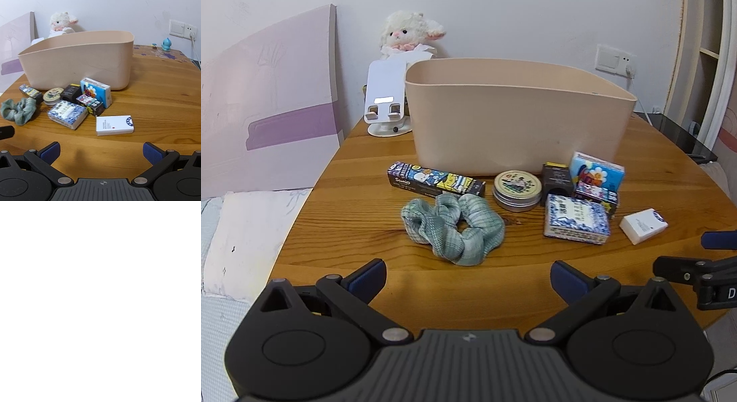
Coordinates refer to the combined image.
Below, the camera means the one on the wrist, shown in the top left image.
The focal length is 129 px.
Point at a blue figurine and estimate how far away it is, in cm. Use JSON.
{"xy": [166, 44], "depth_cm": 53.4}
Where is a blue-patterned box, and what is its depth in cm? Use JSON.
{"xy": [68, 115], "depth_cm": 22.0}
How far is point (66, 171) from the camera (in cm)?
16.9
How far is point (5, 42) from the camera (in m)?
0.592
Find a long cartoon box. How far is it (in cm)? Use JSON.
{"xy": [31, 92], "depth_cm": 29.1}
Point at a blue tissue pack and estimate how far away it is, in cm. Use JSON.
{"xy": [95, 91], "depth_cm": 24.2}
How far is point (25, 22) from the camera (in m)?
0.521
